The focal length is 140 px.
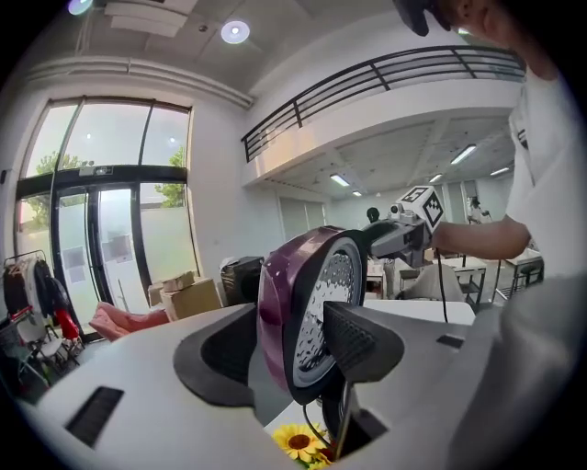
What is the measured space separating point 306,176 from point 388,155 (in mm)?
2167

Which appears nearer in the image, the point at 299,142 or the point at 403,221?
the point at 403,221

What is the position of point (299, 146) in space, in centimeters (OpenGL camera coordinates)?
(9.7, 143.4, -203.7)

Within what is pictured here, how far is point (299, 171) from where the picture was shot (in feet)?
11.003

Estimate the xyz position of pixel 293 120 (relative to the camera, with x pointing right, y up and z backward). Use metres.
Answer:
(0.016, 2.212, -2.228)

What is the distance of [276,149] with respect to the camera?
2.286 metres

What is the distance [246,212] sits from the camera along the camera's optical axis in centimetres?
308.3

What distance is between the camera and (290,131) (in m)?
2.293

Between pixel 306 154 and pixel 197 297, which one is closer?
pixel 197 297

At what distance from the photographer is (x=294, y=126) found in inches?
88.15

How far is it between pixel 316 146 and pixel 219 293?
3.002 meters

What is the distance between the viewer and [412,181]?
4.452 metres

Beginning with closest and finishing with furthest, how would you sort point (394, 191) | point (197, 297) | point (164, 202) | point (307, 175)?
point (197, 297), point (164, 202), point (307, 175), point (394, 191)

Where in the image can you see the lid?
[302, 303]

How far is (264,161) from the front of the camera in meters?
2.505

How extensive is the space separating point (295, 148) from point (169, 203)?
245.9cm

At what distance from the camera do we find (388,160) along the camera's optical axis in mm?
2933

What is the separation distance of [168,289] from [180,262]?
1.294 m
